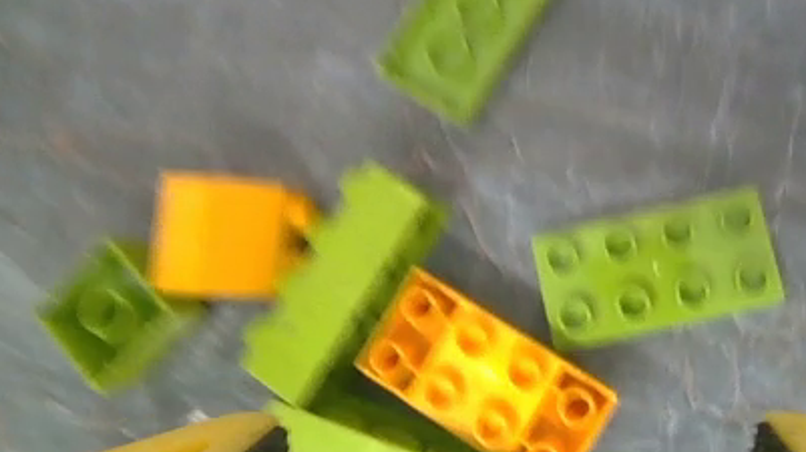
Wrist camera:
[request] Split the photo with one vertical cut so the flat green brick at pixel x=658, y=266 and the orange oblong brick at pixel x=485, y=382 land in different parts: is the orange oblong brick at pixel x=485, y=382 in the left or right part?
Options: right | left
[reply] left
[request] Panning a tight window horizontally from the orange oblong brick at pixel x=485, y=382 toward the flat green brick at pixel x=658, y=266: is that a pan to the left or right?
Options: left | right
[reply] right
